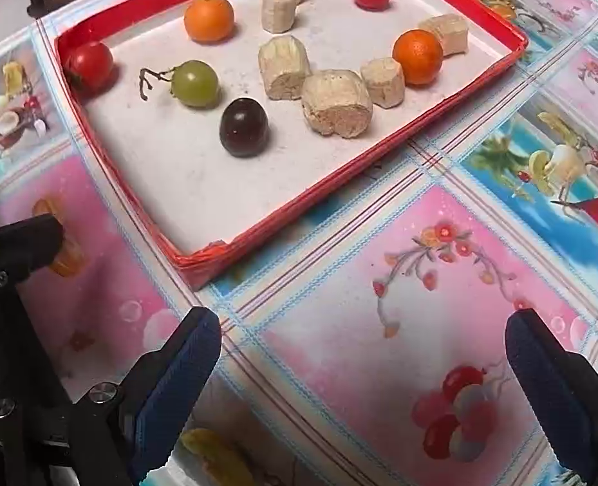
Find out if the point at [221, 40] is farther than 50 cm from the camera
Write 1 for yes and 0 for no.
0

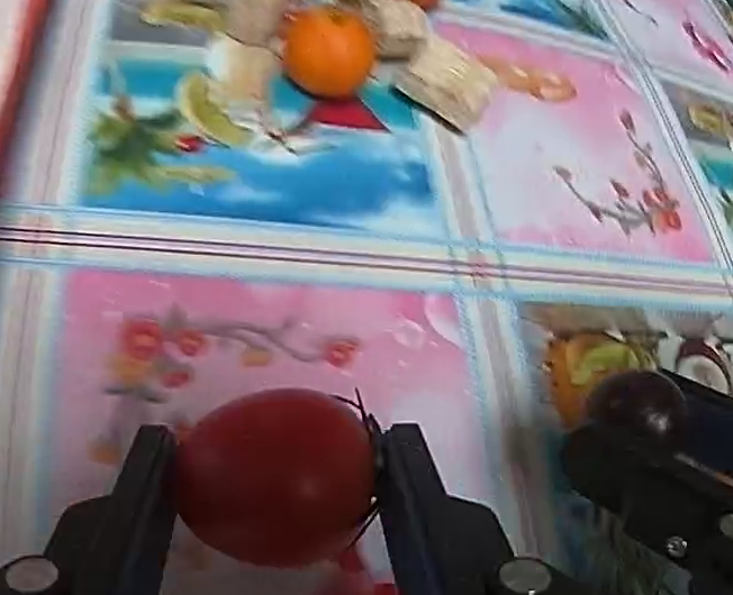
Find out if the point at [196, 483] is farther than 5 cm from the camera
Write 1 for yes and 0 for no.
1

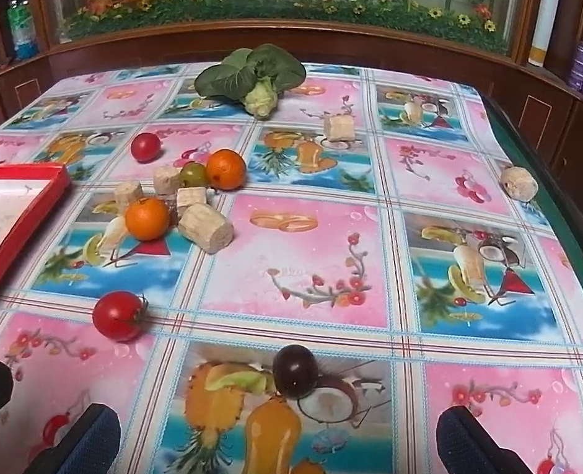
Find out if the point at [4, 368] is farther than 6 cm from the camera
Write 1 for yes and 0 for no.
1

